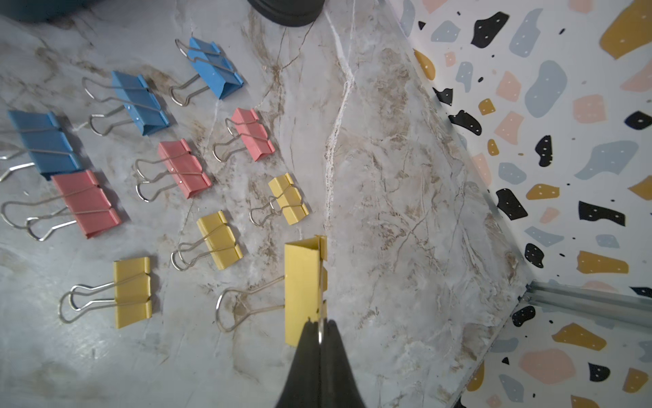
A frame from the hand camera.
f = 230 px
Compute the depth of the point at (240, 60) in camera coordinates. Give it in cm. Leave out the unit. 26.3
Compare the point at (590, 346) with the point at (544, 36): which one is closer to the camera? point at (544, 36)
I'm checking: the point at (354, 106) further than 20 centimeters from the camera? Yes
